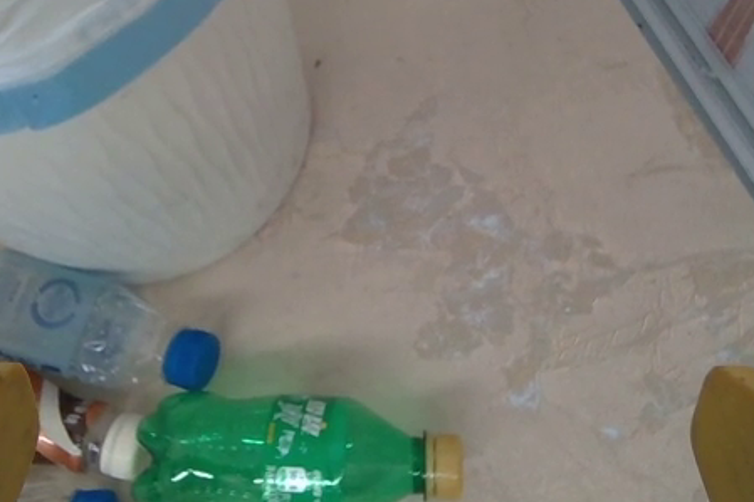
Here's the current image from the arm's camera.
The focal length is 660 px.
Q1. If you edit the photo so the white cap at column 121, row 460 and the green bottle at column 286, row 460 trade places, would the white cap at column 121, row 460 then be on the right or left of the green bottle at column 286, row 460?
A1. Right.

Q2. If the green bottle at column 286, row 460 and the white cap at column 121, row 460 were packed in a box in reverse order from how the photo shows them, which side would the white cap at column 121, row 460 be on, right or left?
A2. Right.

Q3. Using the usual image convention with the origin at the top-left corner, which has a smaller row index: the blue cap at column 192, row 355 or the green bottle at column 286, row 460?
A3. The blue cap.

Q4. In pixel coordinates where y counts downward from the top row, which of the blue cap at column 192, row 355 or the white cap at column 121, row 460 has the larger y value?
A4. The white cap.

